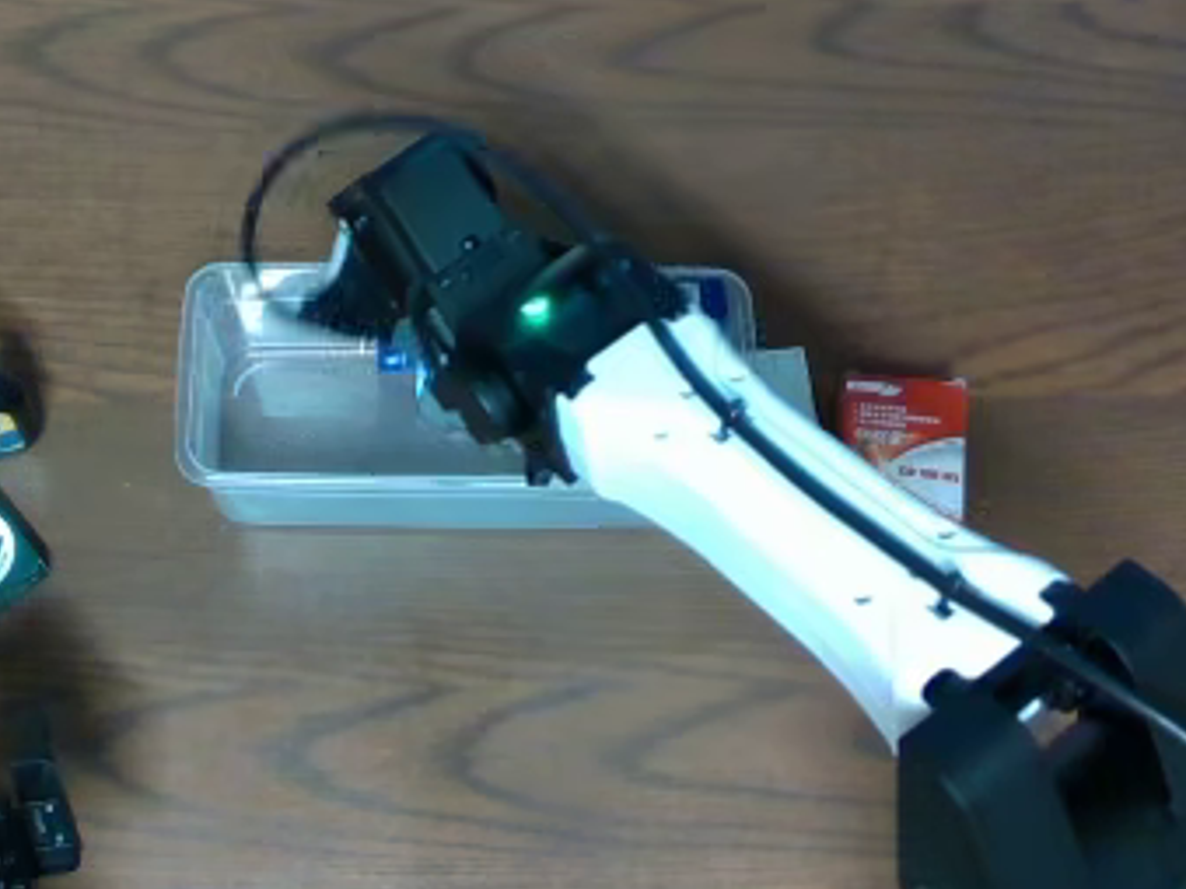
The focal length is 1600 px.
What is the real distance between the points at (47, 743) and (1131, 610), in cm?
48.0
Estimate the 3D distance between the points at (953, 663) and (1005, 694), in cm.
2.8
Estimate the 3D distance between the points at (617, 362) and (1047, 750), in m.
0.191
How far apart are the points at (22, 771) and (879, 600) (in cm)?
40.9
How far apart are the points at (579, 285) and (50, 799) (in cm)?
34.8
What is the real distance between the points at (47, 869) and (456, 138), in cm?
39.2
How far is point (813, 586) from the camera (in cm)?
49.9
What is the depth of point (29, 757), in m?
0.737
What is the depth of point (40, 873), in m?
0.763
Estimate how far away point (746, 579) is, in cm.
54.3
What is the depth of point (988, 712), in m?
0.450
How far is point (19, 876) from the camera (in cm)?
73.3
